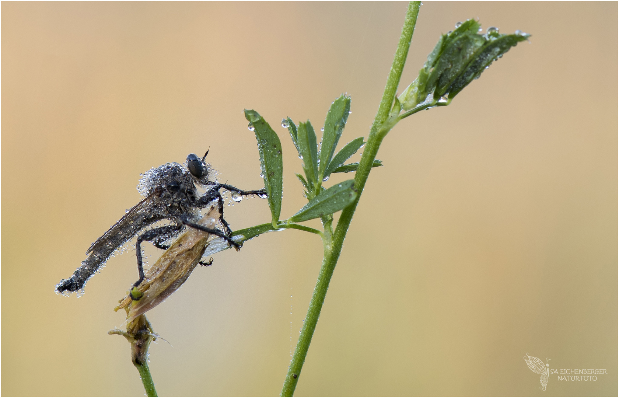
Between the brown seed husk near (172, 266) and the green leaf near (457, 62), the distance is 3 centimetres.
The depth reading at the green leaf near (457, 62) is 5 centimetres.
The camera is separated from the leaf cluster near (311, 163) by 6 centimetres.
